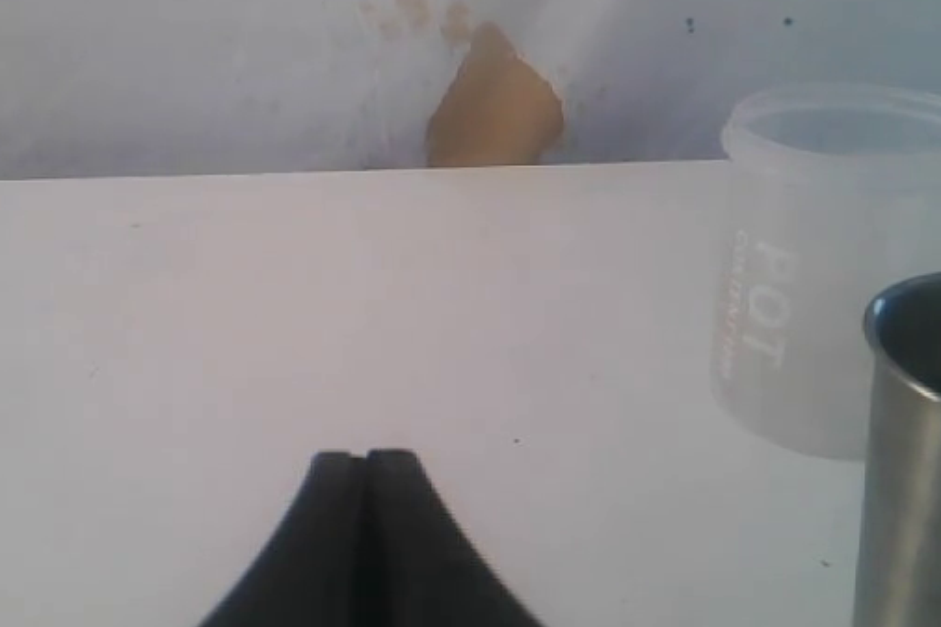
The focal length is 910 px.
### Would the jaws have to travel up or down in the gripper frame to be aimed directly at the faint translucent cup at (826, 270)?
down

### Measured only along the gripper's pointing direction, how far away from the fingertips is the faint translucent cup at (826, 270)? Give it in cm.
24.2

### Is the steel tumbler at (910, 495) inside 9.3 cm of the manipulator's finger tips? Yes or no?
no

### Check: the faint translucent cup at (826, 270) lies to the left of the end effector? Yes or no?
no

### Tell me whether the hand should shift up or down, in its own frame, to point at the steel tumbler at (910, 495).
down

